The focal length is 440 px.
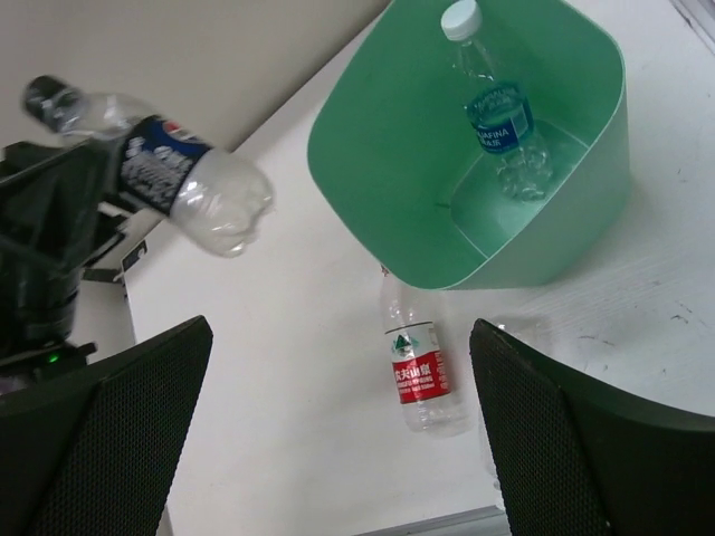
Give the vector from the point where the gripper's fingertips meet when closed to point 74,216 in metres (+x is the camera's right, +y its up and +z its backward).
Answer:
(-0.167, 0.053, -0.116)

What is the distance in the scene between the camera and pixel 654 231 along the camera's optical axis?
0.449 meters

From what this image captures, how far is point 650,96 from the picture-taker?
45.9cm

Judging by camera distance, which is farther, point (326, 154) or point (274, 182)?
point (274, 182)

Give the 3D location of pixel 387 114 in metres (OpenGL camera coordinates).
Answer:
(0.028, 0.156, -0.424)

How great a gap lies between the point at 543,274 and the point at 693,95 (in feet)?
0.761

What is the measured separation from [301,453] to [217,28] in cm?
65.2

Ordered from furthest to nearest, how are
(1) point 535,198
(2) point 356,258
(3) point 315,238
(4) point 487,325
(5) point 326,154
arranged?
(3) point 315,238 → (2) point 356,258 → (1) point 535,198 → (5) point 326,154 → (4) point 487,325

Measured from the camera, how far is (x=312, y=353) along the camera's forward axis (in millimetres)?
703

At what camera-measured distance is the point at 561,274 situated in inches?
19.56

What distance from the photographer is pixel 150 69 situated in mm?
633

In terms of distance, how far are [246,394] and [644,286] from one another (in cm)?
63.3

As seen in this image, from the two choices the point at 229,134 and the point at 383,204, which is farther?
the point at 229,134

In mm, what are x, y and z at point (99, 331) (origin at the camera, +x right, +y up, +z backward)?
(-618, -135, -1041)

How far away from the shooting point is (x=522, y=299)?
521 mm

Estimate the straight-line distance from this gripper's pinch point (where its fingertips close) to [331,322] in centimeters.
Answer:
53.9

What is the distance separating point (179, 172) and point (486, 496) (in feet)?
1.646

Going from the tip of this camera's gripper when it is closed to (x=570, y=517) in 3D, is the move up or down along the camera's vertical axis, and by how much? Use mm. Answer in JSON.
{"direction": "down", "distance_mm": 28}

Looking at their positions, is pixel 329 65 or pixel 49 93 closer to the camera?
pixel 49 93

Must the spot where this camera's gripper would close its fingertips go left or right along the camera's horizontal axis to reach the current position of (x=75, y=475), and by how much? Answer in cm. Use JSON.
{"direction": "left", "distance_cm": 4.5}

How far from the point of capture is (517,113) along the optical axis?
0.415 m

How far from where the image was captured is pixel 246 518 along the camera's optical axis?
0.765 m

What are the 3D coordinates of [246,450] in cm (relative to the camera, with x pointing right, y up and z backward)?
(-19.9, -31.3, -77.5)

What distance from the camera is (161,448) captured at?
0.370 feet

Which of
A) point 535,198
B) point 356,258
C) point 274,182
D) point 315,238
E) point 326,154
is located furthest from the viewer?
point 274,182

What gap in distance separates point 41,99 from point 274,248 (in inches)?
20.29

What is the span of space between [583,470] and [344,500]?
0.651 meters
